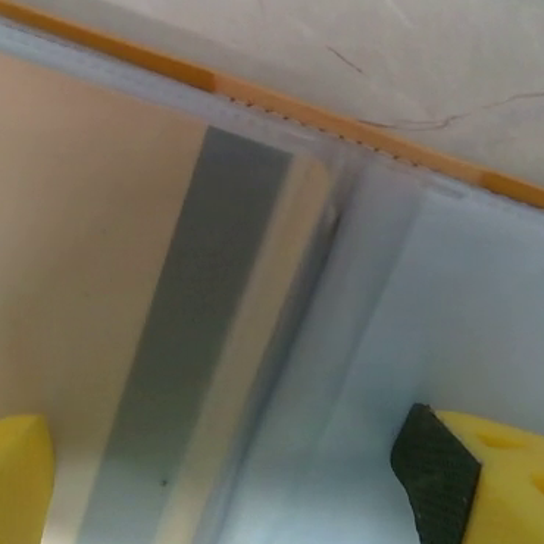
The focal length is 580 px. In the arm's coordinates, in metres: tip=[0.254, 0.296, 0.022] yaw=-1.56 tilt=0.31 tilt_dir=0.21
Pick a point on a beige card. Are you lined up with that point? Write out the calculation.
Beige card: pixel (127, 312)
Spot straight below the gripper: (233, 428)
Error right in the image ≈ -0.017 m
Error up in the image ≈ 0.021 m
Image right, in the arm's axes = (cos(yaw), sin(yaw)) = (cos(-1.56), sin(-1.56)) = (0.011, -1.000)
Image up, in the arm's axes = (-sin(yaw), cos(yaw)) = (1.000, 0.011)
Move = error right * image right + error up * image up = -0.017 * (0.011, -1.000) + 0.021 * (1.000, 0.011) = (0.021, 0.017) m
New position = tip + move = (0.254, 0.296) + (0.021, 0.017) = (0.275, 0.313) m
Length of the move = sqrt(0.021^2 + 0.017^2) = 0.027 m
Lined up (within 0.02 m)? 0.027 >= 0.02, so no
